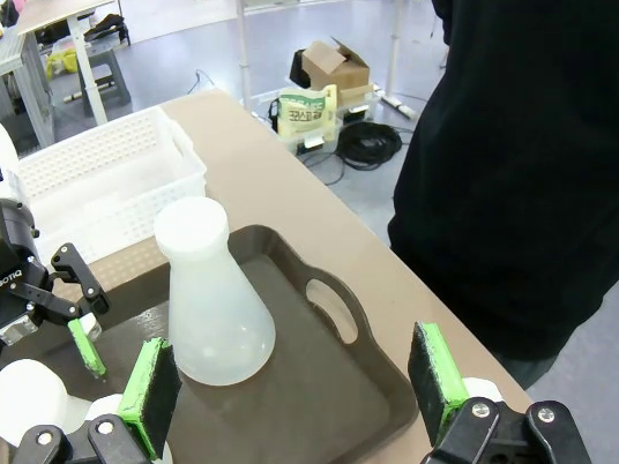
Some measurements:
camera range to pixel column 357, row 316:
39.4 centimeters
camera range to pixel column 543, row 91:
31.3 centimeters
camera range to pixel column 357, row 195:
183.4 centimeters
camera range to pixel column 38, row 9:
163.9 centimeters
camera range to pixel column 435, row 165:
46.0 centimeters
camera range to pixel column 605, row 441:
98.8 centimeters
